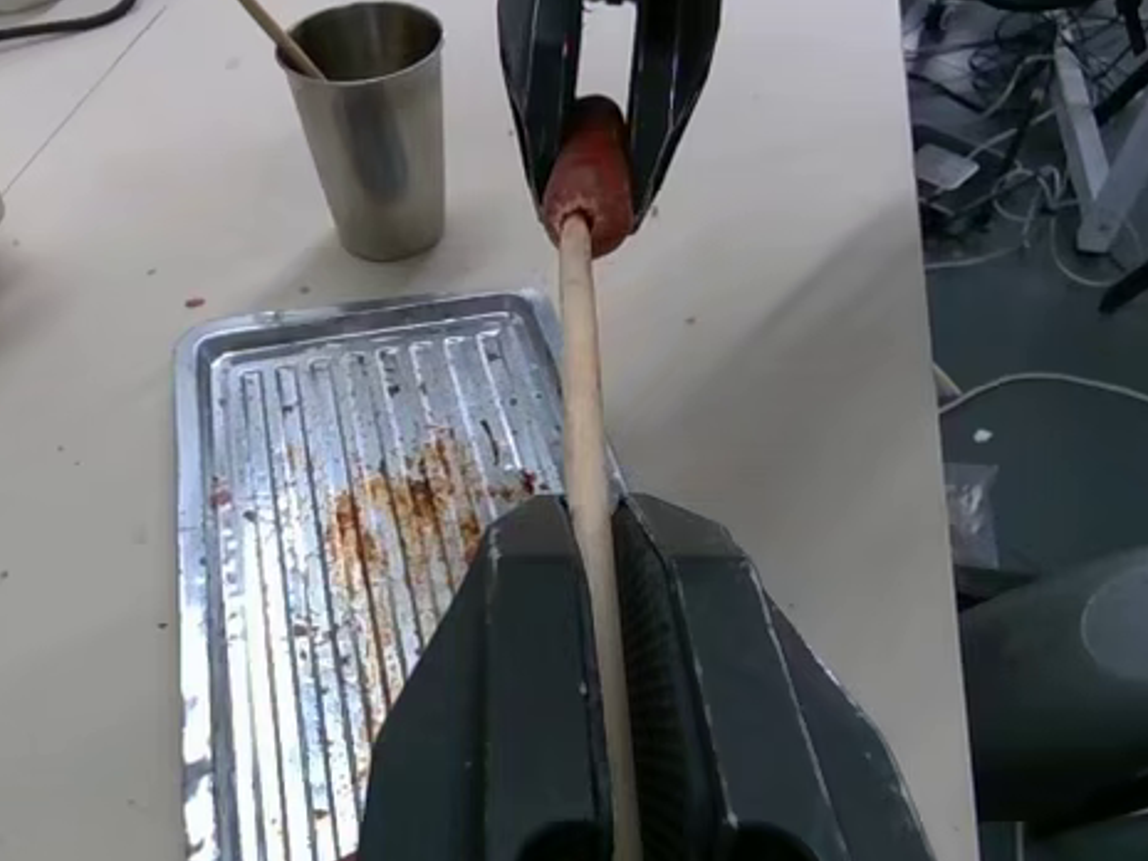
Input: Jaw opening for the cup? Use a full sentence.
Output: A gripper closing on the cup needs an opening of about 5.0 cm.
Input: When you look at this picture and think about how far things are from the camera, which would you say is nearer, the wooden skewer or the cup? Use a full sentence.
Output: Of the wooden skewer and the cup, nearest the camera position is the wooden skewer.
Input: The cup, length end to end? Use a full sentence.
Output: The object referred to as the cup is roughly 9.6 cm long.
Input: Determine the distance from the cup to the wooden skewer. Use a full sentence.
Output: The distance separating the cup and the wooden skewer is roughly 27.8 cm.
